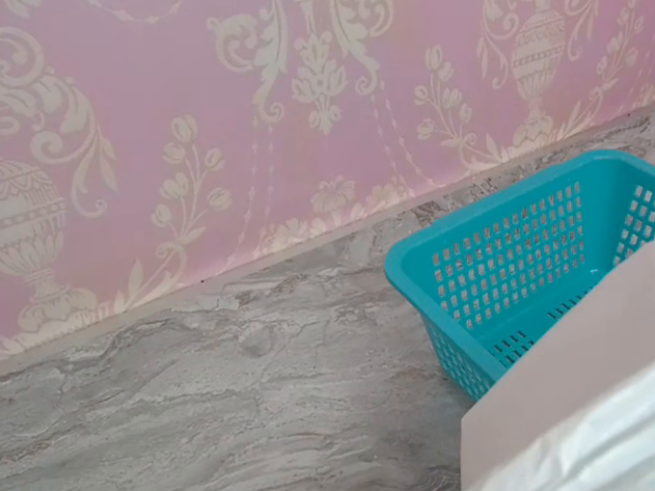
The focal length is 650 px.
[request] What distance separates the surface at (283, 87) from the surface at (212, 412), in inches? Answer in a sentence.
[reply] My estimate is 11.2 inches.
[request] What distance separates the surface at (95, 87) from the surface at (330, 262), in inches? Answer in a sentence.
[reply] My estimate is 9.8 inches.
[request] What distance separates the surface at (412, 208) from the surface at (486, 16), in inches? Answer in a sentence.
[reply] My estimate is 8.2 inches.
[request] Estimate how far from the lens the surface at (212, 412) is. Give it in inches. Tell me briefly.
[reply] 21.2 inches or so.
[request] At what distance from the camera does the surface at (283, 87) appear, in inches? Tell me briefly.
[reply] Roughly 24.9 inches.
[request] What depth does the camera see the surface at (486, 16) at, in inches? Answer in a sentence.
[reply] I'd estimate 27.0 inches.
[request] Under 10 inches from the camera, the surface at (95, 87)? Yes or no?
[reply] No.
